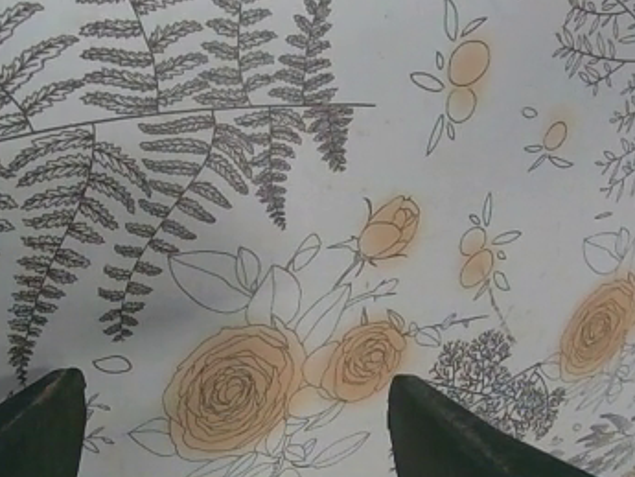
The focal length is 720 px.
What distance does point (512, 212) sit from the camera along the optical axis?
8.38 inches

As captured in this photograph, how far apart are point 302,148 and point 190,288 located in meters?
0.040

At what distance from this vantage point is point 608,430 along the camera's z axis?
30.2 cm

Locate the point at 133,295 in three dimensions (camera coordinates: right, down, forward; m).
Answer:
(-0.040, 0.012, 0.154)

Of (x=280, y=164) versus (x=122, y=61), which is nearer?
(x=122, y=61)

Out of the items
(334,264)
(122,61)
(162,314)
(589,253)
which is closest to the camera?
(122,61)

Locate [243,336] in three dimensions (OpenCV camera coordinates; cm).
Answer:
(-1.8, 2.4, 17.5)

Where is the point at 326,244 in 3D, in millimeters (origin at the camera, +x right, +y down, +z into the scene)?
(2, 2, 179)

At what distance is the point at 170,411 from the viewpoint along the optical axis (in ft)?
0.563

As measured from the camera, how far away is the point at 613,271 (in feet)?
0.835

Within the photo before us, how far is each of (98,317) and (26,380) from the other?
0.066 feet

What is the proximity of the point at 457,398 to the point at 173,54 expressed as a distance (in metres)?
0.148

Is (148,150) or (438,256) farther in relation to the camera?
(438,256)

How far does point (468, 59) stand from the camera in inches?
7.12

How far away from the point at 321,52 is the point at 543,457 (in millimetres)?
94

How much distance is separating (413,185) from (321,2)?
54mm

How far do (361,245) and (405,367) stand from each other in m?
0.049

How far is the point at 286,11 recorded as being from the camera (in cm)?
14.9

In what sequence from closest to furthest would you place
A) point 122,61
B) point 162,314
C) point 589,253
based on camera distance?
point 122,61 < point 162,314 < point 589,253

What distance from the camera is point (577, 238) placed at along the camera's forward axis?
23.5 centimetres

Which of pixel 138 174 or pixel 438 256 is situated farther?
pixel 438 256

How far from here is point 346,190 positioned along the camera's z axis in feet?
0.577

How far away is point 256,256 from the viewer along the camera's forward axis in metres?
0.168
